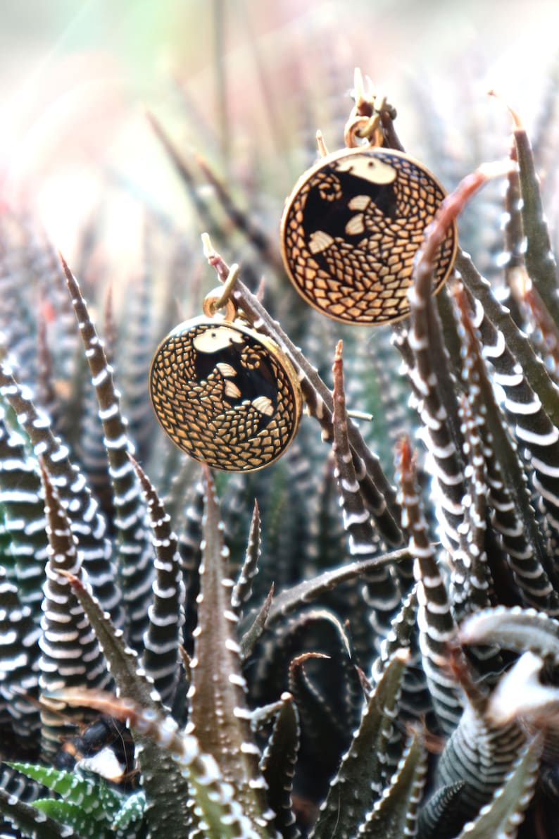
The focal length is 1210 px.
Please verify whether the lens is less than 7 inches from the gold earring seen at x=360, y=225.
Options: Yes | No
Yes
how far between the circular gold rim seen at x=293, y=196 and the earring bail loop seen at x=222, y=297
0.5 inches
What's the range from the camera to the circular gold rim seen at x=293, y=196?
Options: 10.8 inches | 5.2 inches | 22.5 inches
5.2 inches
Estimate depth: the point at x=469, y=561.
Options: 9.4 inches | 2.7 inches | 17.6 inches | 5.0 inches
5.0 inches
